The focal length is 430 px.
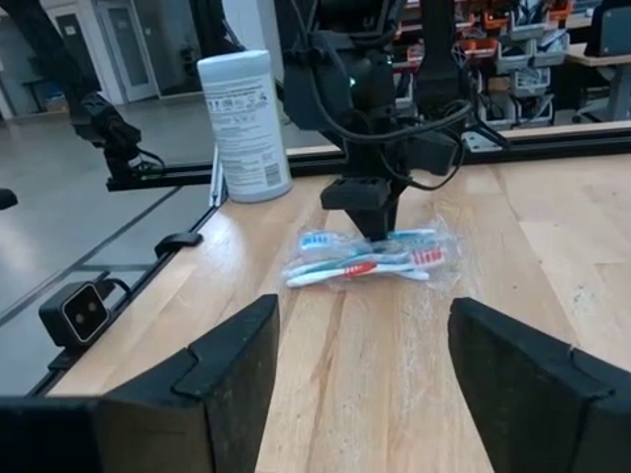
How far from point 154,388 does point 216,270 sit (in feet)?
1.424

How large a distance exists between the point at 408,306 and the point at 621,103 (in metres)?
2.508

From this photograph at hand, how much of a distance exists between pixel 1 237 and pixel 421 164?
323.1 centimetres

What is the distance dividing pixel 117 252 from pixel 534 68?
2.346m

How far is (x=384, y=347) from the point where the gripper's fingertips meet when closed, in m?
0.241

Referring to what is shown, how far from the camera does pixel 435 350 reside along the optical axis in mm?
325

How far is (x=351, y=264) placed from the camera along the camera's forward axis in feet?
1.387

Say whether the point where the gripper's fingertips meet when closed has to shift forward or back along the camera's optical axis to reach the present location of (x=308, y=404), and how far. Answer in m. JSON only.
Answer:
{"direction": "forward", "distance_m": 0.187}

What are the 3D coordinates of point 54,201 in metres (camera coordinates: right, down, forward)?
(-2.016, -0.268, 3.288)

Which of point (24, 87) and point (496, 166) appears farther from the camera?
point (24, 87)

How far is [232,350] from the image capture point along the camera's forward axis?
74 millimetres

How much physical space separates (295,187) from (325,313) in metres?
0.340

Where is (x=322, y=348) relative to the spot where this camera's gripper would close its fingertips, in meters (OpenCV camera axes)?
(-0.006, 0.072, 0.236)

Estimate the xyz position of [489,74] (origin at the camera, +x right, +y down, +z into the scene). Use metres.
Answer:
(0.857, -0.798, 2.076)

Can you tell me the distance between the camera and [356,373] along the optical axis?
0.315 meters

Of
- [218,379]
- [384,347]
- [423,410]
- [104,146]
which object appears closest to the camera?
[218,379]

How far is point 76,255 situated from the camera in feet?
7.860

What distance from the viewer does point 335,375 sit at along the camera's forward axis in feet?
1.038

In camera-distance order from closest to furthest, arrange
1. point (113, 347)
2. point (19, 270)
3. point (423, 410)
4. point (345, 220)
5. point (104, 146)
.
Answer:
point (423, 410)
point (113, 347)
point (345, 220)
point (104, 146)
point (19, 270)

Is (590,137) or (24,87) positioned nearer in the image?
(590,137)

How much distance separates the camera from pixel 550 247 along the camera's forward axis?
42.8 centimetres

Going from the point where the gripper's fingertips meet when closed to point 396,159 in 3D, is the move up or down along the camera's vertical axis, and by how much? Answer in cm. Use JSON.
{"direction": "up", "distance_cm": 9.1}

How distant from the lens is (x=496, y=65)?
6.589 ft

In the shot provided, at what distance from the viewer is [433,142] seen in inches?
15.84

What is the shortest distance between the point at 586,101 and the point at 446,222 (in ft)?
9.755

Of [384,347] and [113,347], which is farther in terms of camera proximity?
[113,347]

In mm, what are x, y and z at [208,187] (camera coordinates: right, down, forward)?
(-189, -87, 754)
